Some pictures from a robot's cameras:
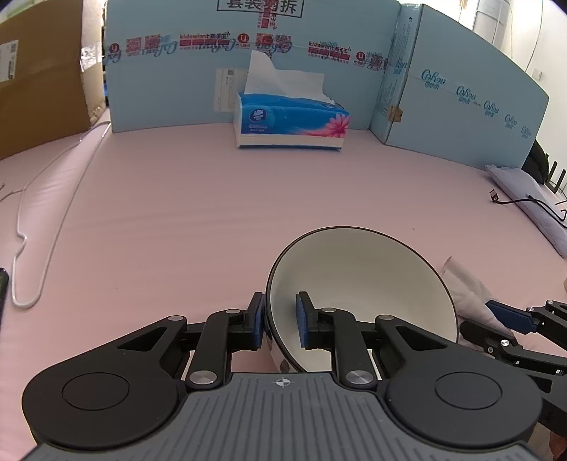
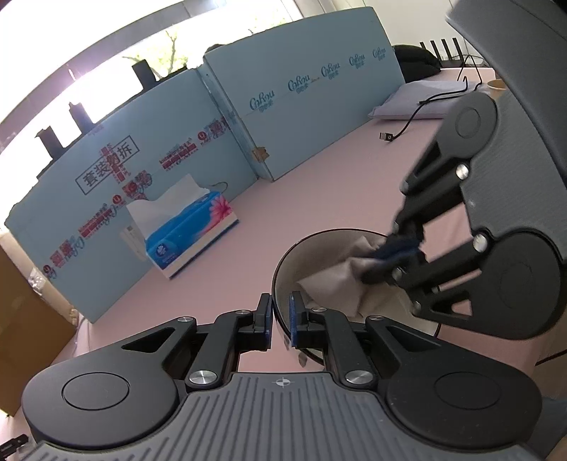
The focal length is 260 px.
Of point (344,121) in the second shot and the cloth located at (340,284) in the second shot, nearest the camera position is the cloth located at (340,284) in the second shot.
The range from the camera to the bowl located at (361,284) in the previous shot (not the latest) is 17 cm.
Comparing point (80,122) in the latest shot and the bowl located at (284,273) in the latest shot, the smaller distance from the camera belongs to the bowl located at (284,273) in the latest shot.
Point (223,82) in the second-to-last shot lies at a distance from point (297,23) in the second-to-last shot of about 15 cm.
